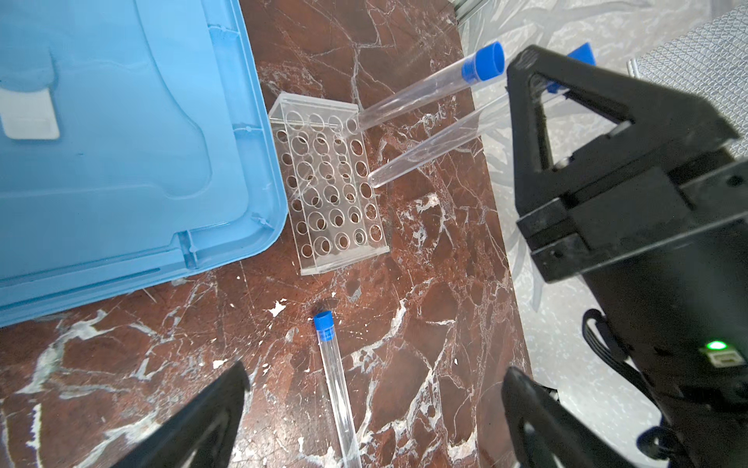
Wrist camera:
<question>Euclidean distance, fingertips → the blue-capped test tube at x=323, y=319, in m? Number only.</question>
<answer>0.132</answer>
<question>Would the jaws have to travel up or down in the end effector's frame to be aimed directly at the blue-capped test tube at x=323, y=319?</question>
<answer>down</answer>
